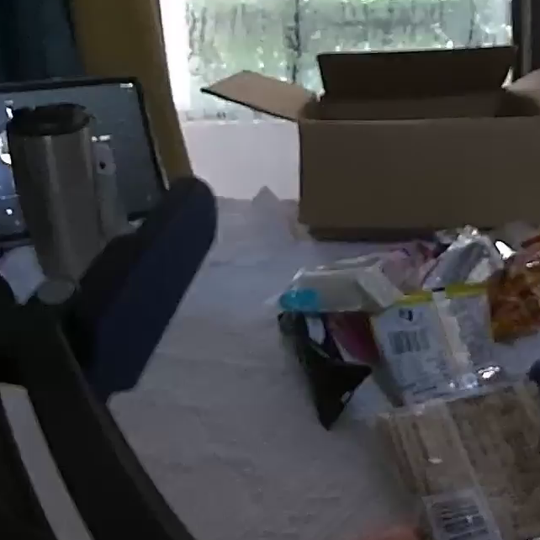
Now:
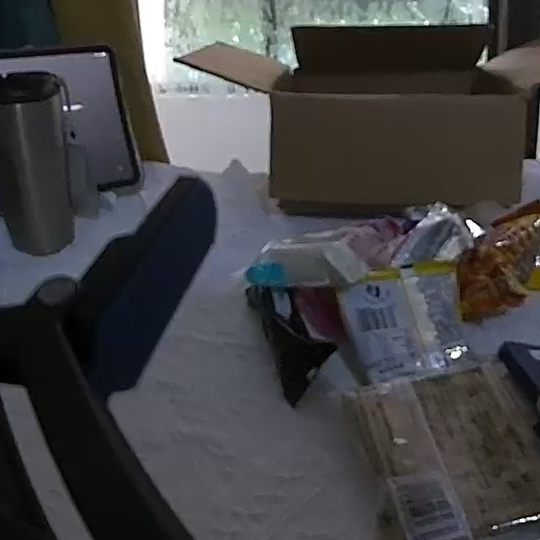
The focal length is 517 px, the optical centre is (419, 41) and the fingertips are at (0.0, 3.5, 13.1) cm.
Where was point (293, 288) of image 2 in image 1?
[326, 314]
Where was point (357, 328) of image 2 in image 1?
[391, 351]
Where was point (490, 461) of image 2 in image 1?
[523, 477]
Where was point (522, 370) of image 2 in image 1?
out of view
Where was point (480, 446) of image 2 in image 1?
[513, 463]
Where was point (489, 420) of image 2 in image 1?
[521, 438]
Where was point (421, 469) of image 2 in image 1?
[455, 487]
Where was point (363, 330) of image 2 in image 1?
[397, 353]
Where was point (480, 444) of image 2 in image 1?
[513, 461]
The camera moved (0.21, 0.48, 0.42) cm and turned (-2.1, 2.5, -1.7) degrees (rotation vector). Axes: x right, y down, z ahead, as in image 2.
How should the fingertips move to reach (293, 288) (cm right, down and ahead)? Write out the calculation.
In image 1: (326, 314)
Lens distortion: too large to triangulate
Depth ≈ 32.5 cm
Right of the camera ≈ -8.8 cm
Down from the camera ≈ 17.4 cm
From the fingertips = (right, down, depth) − fingertips = (-8.8, 17.4, 32.5) − (0.0, 3.5, 13.1) = (-8.8, 13.9, 19.4) cm
Between the fingers? no
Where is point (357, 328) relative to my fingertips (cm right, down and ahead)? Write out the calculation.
In image 1: (391, 351)
Lens distortion: too large to triangulate
Depth ≈ 29.2 cm
Right of the camera ≈ -4.0 cm
Down from the camera ≈ 18.4 cm
From the fingertips = (right, down, depth) − fingertips = (-4.0, 18.4, 29.2) − (0.0, 3.5, 13.1) = (-4.0, 14.9, 16.1) cm
Between the fingers? no
